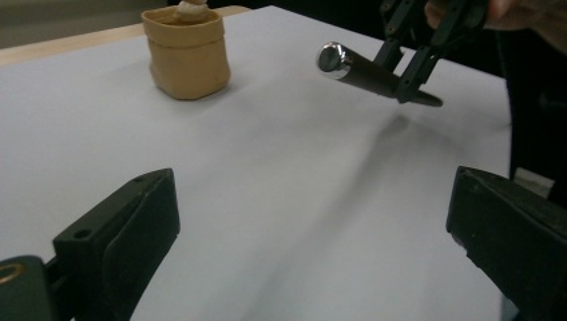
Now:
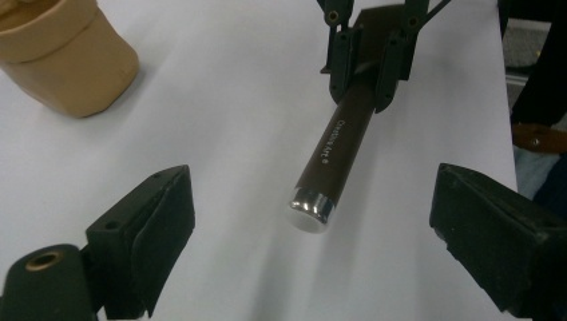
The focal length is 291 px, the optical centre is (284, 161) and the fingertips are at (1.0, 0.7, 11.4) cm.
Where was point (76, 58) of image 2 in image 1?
[198, 57]
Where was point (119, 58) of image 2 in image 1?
[220, 70]
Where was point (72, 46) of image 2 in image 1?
[200, 49]
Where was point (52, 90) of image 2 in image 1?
[172, 71]
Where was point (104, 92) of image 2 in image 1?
[201, 87]
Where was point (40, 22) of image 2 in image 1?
[191, 28]
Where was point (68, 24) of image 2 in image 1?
[205, 36]
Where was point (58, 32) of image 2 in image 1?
[197, 37]
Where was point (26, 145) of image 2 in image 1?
[132, 103]
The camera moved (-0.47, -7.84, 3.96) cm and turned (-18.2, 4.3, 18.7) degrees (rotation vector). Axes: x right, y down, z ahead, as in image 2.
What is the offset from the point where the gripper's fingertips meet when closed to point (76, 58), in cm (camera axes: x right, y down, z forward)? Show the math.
In image 1: (198, 57)
Lens distortion: small
Without the rotation = (198, 57) rotated by (18.2, -4.3, -18.7) degrees = (104, -21)
Shift in y = -21 − 58 = -79 px
Pixels from centre = -21 − 161 = -182 px
Depth = (focal length × move down − pixels from centre × move ahead) / shift = (291 × (-7.84) − (-182) × 3.96) / (-79) = (-2281.44 − (-720.72)) / (-79) = -1560.72 / (-79) = 19.8 cm
Right of the camera = (x − centre x) × depth / focal length = (76 − 284) × 19.8 / 291 = -14.2 cm
Down from the camera = (y − centre y) × depth / focal length = (58 − 161) × 19.8 / 291 = -7.0 cm
Offset = (right, down, depth) − fingertips = (-14.2, -7.0, 19.8) − (1.0, 0.7, 11.4) = (-15.2, -7.7, 8.4) cm
Between the fingers? no
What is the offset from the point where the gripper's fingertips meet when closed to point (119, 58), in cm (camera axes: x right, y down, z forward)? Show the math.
In image 1: (220, 70)
Lens distortion: small
Without the rotation = (220, 70) rotated by (18.2, -4.3, -18.7) degrees = (137, -13)
Shift in y = -13 − 58 = -71 px
Pixels from centre = -13 − 161 = -174 px
Depth = (focal length × move down − pixels from centre × move ahead) / shift = (291 × (-7.84) − (-174) × 3.96) / (-71) = (-2281.44 − (-689.04)) / (-71) = -1592.4 / (-71) = 22.4 cm
Right of the camera = (x − centre x) × depth / focal length = (119 − 284) × 22.4 / 291 = -12.7 cm
Down from the camera = (y − centre y) × depth / focal length = (58 − 161) × 22.4 / 291 = -7.9 cm
Offset = (right, down, depth) − fingertips = (-12.7, -7.9, 22.4) − (1.0, 0.7, 11.4) = (-13.7, -8.6, 11.0) cm
Between the fingers? no
